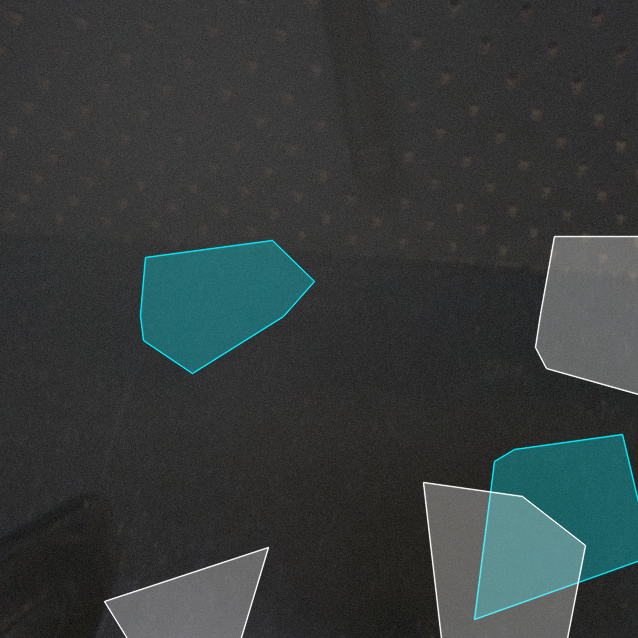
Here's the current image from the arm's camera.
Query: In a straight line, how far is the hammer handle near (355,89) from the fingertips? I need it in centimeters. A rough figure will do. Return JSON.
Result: {"result_cm": 18}
